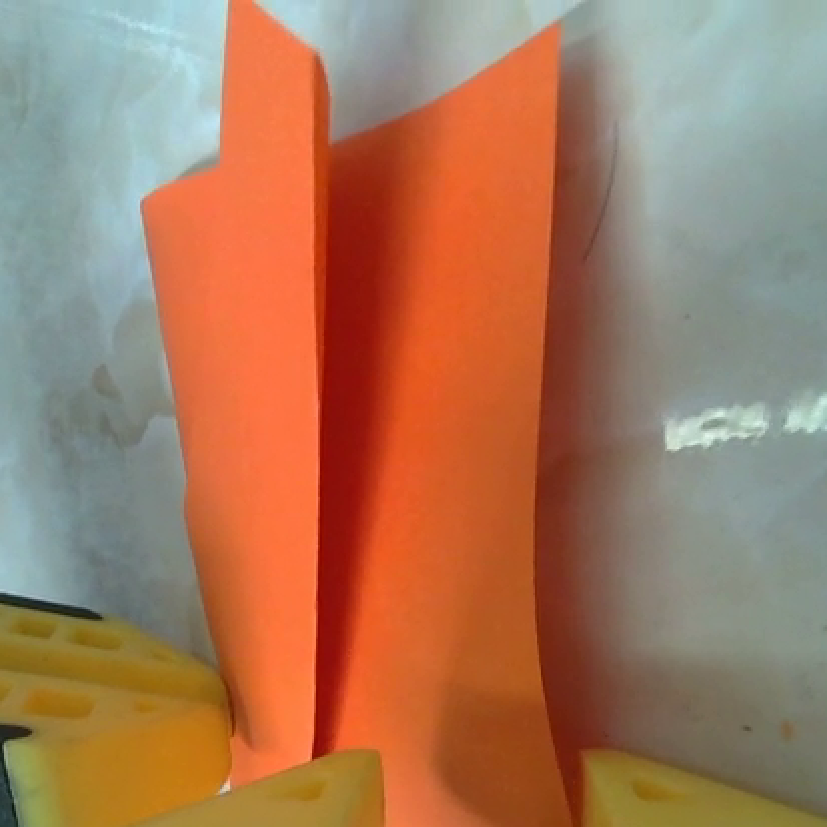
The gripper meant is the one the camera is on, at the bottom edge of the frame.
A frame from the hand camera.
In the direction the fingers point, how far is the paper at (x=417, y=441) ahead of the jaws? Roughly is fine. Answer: 1 in.
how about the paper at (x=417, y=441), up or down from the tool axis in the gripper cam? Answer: Up.
